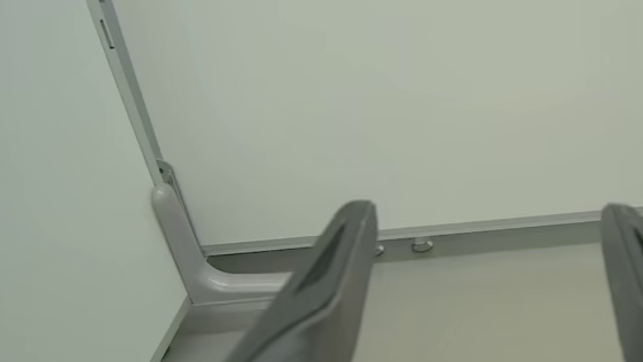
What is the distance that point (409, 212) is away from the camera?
3.017 ft

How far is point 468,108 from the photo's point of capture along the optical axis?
0.822m

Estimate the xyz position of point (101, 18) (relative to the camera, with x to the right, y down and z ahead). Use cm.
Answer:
(-24.6, -18.8, 73.1)

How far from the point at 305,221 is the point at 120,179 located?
29.9 centimetres

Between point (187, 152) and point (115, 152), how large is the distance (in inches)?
7.31

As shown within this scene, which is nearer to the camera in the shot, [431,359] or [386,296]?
[431,359]

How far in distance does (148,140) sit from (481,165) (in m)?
0.494

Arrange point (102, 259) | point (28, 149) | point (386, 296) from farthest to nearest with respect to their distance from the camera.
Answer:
1. point (386, 296)
2. point (102, 259)
3. point (28, 149)

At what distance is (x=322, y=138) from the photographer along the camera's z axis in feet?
2.883

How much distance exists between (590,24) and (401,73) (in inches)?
11.08

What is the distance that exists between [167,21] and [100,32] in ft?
0.388

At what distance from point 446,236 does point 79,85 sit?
62.7 centimetres

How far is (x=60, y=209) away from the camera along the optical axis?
638 millimetres

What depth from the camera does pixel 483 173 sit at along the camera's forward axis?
0.868 meters

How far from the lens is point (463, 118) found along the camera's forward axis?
0.830 m

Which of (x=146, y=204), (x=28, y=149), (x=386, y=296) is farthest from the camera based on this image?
(x=386, y=296)

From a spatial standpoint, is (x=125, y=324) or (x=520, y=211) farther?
(x=520, y=211)

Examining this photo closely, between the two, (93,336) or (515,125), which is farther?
(515,125)

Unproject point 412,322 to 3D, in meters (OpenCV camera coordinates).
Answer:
(0.137, 0.216, 0.847)

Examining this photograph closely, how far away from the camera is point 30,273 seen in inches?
23.33

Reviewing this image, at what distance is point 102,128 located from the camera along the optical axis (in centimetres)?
71.9

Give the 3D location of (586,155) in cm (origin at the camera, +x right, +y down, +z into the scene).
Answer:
(41.6, -4.3, 82.5)

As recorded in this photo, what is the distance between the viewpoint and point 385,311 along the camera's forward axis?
884mm
